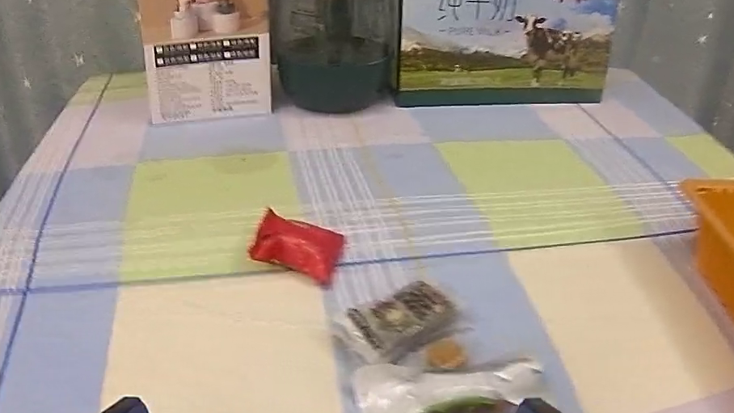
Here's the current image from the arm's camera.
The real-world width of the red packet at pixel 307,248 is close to 3.5 cm.
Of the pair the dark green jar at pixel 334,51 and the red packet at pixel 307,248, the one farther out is the dark green jar.
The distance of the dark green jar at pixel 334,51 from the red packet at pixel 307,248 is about 27.7 cm.
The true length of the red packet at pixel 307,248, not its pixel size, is 6.2 cm.
